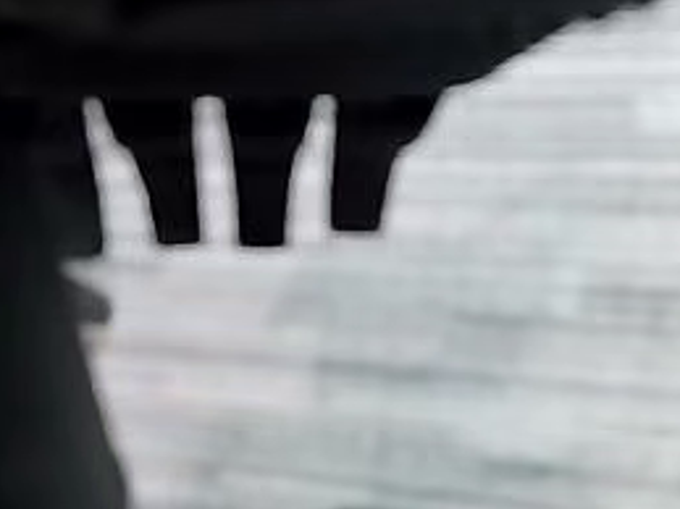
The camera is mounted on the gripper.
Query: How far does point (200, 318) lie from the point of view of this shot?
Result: ~63.4 centimetres
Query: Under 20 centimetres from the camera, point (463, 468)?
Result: no
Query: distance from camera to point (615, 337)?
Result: ~57.5 centimetres
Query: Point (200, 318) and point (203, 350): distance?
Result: ~2.6 centimetres
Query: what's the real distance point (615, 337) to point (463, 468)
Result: ~14.0 centimetres
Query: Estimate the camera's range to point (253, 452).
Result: ~59.7 centimetres
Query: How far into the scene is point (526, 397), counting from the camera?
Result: ~57.5 centimetres
